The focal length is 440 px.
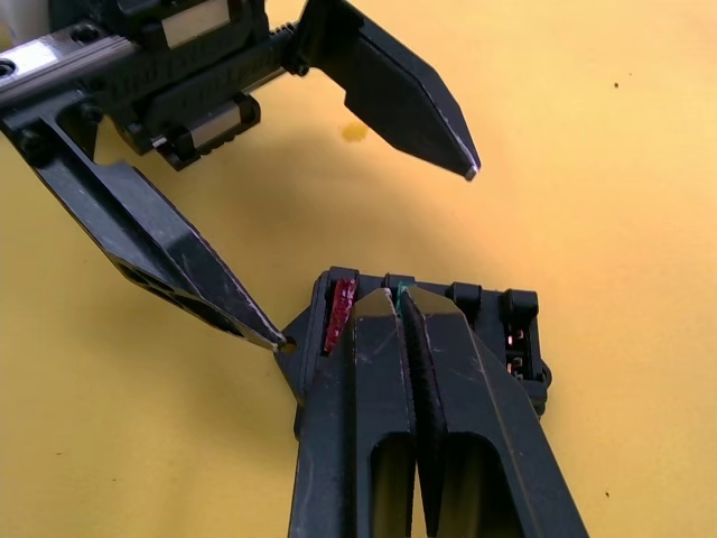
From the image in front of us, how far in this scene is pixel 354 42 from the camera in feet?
0.461

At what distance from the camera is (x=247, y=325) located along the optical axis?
0.312ft

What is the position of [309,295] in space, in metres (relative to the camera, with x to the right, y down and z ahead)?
(-0.018, 0.012, 0.154)

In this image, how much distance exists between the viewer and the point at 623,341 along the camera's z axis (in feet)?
0.512

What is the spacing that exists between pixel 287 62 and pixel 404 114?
0.164ft

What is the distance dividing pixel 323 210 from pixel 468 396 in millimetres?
117

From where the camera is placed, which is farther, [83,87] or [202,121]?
[202,121]

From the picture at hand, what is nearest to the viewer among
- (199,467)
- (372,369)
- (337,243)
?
(372,369)

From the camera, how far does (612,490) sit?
0.132 meters

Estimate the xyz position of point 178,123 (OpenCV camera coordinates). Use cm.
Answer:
(-5.9, -4.4, 14.1)

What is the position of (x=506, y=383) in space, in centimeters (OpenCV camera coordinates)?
(2.2, 1.9, 6.7)

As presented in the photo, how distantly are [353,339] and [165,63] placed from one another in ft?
0.325

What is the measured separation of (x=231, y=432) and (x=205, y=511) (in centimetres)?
2.1

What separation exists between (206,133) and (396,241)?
7.7cm

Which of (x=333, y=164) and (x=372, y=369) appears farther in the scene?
(x=333, y=164)

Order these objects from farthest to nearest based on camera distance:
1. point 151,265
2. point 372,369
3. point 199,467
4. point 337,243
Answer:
point 337,243 > point 199,467 > point 151,265 > point 372,369

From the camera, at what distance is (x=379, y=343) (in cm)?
7.1

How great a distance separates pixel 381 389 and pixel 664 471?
0.413 ft

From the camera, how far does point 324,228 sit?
0.544ft

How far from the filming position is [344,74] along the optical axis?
5.98 inches

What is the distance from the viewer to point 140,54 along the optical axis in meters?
0.115

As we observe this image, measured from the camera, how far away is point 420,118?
13.7 centimetres
